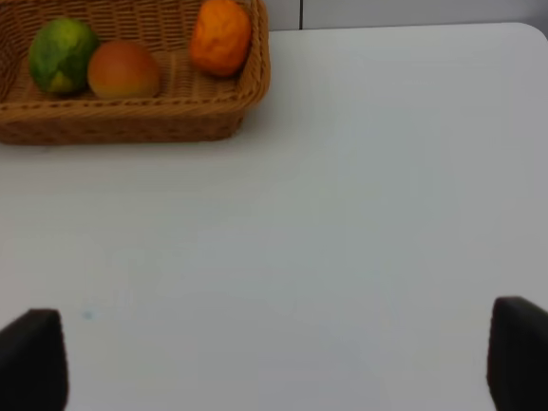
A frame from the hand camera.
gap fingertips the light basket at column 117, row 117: 39.8 centimeters.
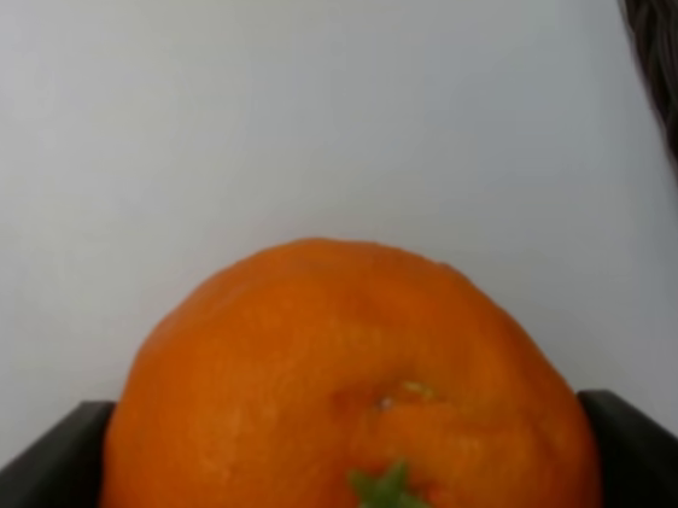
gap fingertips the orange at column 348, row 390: 2.8 centimeters.
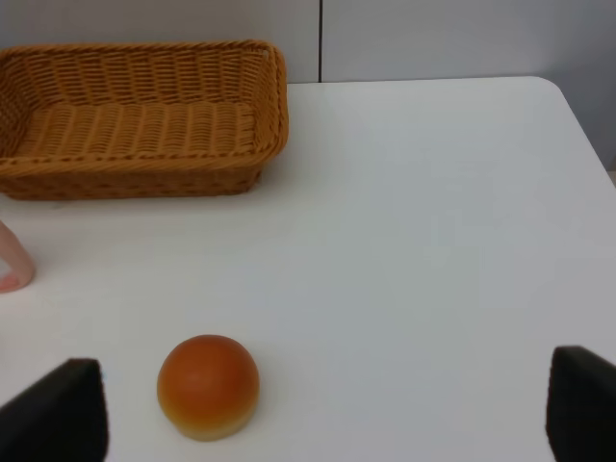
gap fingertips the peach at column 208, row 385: 26.2 centimeters.
